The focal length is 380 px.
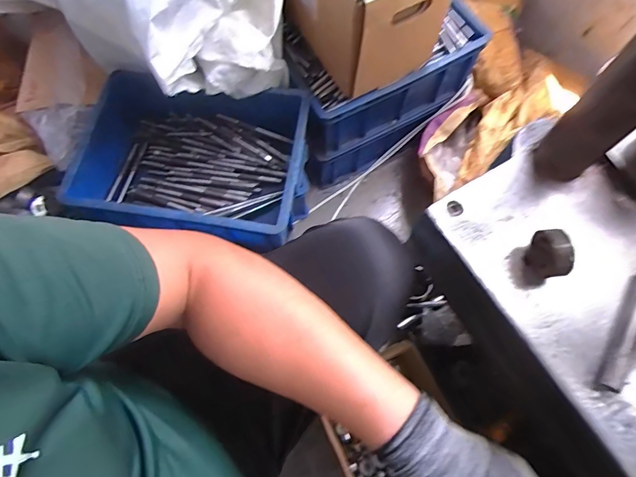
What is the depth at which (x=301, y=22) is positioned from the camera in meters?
0.733

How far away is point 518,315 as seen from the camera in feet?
1.382

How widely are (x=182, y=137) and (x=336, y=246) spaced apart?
52.6cm

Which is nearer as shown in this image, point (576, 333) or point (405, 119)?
point (576, 333)

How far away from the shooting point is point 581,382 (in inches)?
15.35

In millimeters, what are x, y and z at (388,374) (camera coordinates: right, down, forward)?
(60, 115, 321)

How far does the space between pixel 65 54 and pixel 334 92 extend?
1.765 feet

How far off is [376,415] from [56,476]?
0.214 m

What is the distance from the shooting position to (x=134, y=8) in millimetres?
500

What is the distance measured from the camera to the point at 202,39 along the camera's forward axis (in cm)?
56.8

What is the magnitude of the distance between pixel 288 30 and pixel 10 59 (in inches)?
26.22

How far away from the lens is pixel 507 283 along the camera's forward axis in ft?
1.418

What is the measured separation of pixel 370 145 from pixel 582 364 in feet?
2.052

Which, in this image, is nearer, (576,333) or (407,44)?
(576,333)

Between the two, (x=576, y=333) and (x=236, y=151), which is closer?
(x=576, y=333)

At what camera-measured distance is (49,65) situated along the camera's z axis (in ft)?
2.460

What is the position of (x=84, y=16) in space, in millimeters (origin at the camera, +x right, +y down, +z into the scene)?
(-372, -353, 604)

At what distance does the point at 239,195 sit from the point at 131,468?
0.573 m

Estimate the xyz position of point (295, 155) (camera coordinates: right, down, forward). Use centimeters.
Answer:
(-3.9, -14.4, 65.9)

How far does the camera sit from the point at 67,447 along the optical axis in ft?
0.742

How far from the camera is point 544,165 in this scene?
478mm

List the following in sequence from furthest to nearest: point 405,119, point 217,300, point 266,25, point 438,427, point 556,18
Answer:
point 556,18 → point 405,119 → point 266,25 → point 217,300 → point 438,427

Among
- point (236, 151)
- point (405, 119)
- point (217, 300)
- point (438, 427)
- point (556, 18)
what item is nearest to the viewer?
point (438, 427)
